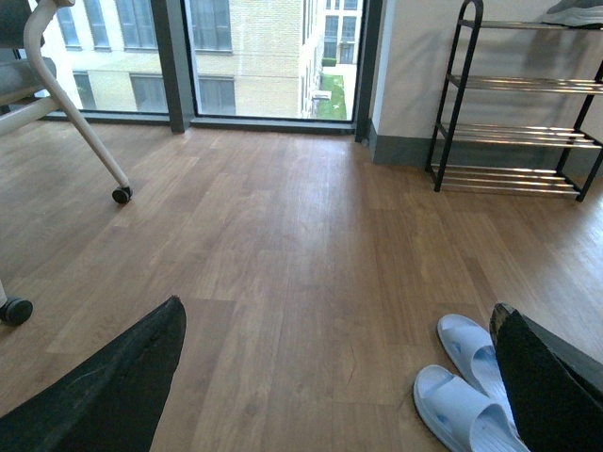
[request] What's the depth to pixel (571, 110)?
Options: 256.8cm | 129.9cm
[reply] 129.9cm
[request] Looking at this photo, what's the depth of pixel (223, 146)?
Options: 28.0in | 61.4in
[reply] 61.4in
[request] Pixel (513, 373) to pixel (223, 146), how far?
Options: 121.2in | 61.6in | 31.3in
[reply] 61.6in
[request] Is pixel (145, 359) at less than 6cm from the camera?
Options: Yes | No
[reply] No
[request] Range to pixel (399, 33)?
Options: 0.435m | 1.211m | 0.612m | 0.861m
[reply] 1.211m
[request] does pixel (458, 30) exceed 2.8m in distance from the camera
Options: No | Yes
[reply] No
